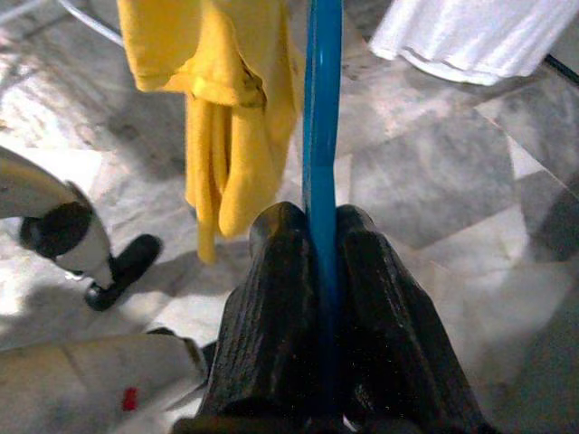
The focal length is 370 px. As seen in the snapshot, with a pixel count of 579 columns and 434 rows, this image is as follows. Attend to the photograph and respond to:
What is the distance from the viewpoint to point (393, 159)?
0.930m

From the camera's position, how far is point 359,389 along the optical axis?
0.063 meters

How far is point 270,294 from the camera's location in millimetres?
62

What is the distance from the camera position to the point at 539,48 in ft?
2.780

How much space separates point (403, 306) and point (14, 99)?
1149mm

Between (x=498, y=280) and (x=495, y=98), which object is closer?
(x=498, y=280)

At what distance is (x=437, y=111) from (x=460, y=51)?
169 mm

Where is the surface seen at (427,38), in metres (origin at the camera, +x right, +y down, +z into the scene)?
(0.319, -0.407, 0.839)

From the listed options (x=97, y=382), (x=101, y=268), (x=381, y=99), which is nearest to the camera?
(x=97, y=382)

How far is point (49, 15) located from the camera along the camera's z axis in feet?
3.354

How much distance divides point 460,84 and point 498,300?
0.602 meters

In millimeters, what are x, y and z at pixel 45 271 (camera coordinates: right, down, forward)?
(-509, 119, 764)

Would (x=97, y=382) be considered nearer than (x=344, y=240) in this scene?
No

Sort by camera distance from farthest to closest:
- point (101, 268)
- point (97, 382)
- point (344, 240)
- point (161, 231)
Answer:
point (161, 231) > point (101, 268) > point (97, 382) > point (344, 240)

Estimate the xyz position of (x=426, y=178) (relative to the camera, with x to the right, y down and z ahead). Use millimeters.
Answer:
(345, -91, 917)

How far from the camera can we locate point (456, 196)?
2.972 feet

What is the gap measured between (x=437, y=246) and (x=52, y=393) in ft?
2.619

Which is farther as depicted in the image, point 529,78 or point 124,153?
point 529,78

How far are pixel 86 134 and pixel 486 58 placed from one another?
0.985m

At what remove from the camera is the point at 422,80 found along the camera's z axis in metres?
1.031

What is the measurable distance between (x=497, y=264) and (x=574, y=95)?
59.4 cm

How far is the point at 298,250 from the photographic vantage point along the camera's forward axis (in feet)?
0.232

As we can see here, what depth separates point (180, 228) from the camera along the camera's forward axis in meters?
0.814
